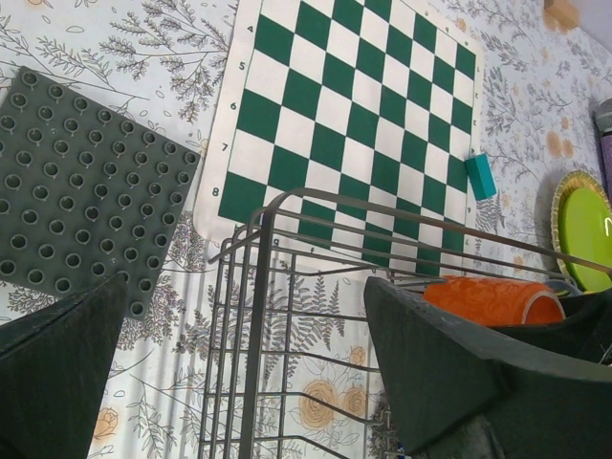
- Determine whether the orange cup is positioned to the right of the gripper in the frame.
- Yes.
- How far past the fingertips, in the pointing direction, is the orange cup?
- 3.3 inches.
